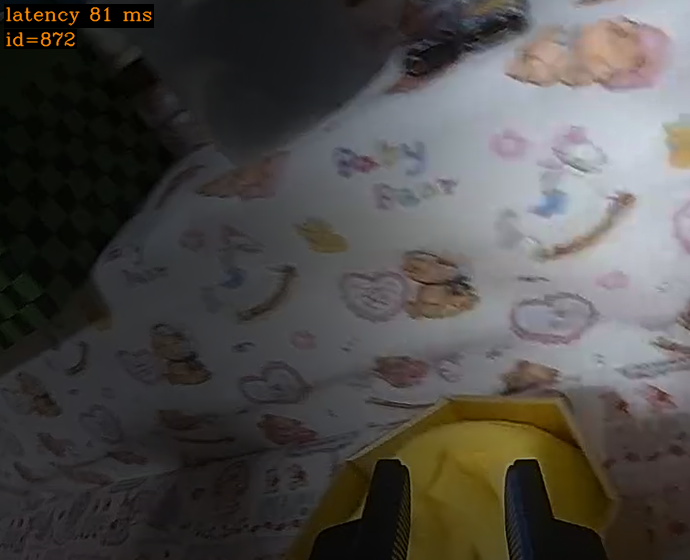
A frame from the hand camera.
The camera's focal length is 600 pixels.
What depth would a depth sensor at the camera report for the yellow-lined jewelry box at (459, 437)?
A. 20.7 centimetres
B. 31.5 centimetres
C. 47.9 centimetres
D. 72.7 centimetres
A
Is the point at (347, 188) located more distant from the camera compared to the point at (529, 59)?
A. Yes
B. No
A
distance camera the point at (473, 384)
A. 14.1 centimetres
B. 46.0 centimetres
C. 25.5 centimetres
C
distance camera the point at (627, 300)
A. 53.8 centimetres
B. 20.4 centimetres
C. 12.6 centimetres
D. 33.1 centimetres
B
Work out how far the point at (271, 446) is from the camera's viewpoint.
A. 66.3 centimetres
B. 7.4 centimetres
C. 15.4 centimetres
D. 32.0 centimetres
D
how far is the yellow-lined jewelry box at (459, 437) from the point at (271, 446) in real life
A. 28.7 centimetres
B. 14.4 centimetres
B
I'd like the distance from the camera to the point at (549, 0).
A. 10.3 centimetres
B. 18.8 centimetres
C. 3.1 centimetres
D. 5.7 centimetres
B
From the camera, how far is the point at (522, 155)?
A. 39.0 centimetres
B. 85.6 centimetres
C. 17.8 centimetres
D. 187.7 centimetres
C
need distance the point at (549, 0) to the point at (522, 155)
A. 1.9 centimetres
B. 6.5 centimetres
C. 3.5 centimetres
B
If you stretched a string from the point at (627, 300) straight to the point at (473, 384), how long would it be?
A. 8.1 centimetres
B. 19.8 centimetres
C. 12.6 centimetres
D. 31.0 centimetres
A
